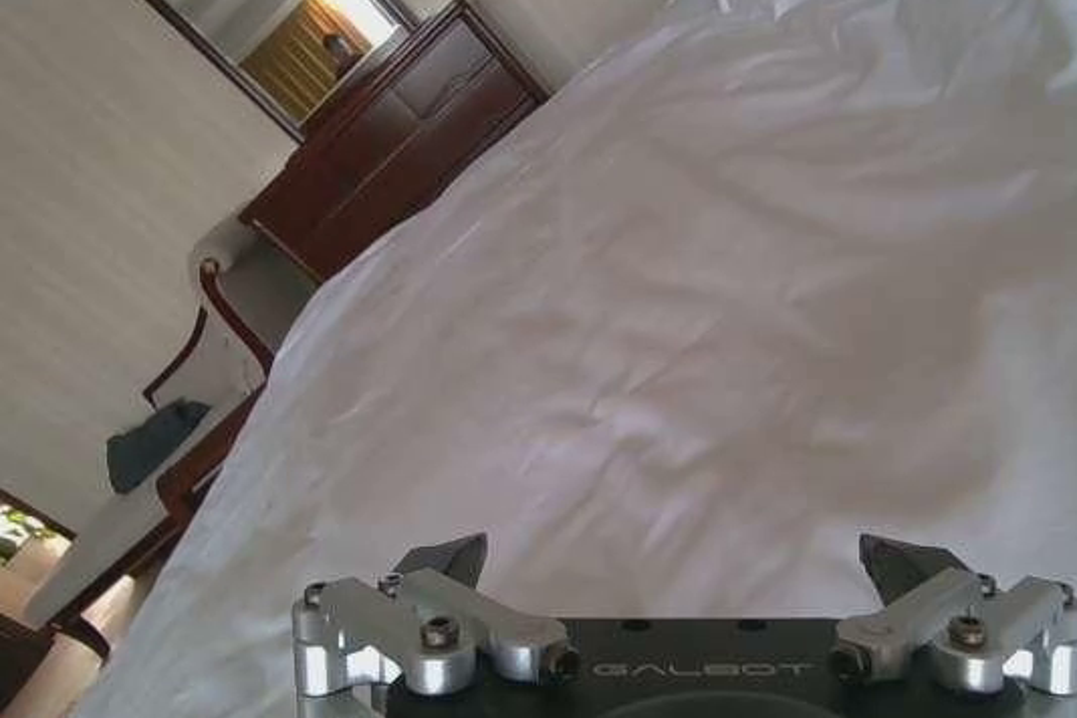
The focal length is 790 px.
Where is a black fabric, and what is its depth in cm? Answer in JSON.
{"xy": [136, 452], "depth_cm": 341.1}
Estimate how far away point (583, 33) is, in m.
3.206
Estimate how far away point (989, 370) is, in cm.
26.7
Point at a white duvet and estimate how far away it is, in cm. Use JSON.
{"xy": [908, 251], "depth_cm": 36.6}
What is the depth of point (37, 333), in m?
3.470
